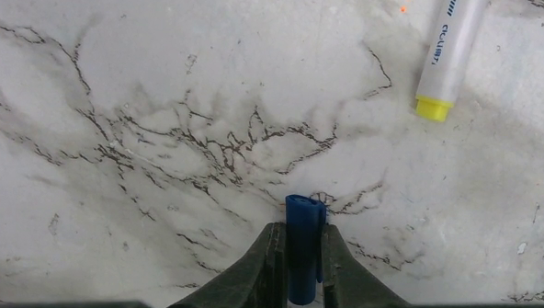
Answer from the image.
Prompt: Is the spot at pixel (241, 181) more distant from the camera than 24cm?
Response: No.

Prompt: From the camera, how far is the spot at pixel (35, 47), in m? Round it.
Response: 0.15m.

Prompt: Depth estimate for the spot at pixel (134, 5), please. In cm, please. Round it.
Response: 14cm.

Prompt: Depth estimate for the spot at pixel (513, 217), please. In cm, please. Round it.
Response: 14cm.

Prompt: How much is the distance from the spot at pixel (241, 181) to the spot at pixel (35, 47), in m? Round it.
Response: 0.09m.

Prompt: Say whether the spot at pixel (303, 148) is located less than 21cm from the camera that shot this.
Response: Yes.

